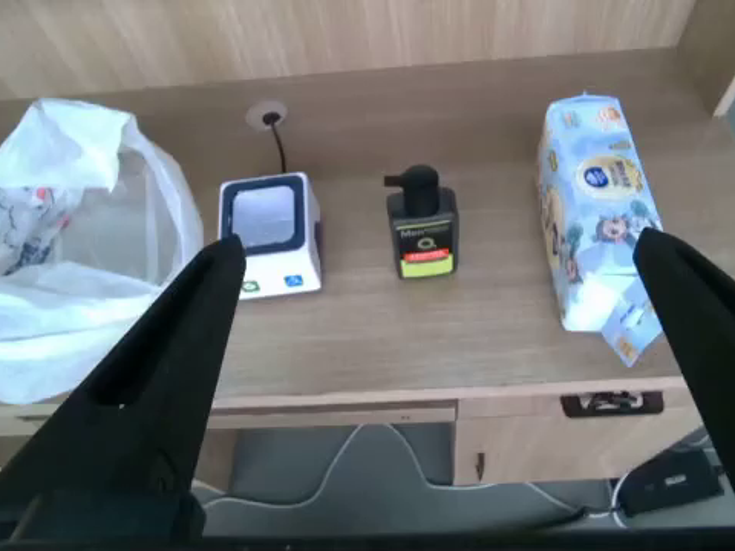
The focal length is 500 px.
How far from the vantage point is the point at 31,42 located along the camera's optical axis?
682mm

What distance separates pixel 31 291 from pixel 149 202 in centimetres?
18.1

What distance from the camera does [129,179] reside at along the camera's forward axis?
0.608 m

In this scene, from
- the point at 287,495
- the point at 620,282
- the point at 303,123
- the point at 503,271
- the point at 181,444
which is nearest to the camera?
the point at 181,444

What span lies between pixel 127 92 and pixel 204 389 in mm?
771

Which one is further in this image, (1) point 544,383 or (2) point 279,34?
(2) point 279,34

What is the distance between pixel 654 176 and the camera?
0.564 meters

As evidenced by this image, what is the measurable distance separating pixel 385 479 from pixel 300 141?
0.765 meters

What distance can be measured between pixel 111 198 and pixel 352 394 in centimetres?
37.5

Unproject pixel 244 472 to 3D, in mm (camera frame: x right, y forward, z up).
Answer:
(-277, 1140, -442)

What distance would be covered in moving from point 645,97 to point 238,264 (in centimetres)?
68.5

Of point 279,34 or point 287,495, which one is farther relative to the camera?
point 287,495

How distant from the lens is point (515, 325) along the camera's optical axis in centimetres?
48.5

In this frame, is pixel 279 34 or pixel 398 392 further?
pixel 279 34

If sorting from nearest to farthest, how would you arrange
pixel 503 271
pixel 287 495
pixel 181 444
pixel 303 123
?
pixel 181 444
pixel 503 271
pixel 303 123
pixel 287 495

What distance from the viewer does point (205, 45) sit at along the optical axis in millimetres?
676

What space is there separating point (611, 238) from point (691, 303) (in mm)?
344

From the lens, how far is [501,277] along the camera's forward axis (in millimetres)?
514

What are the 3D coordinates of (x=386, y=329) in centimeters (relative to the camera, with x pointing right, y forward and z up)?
(1.9, 49.9, -5.4)

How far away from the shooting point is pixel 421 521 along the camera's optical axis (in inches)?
41.15

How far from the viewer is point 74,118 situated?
1.786 ft

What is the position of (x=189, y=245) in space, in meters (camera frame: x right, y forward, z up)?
(-0.178, 0.511, 0.030)

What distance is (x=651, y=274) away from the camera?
10.5cm
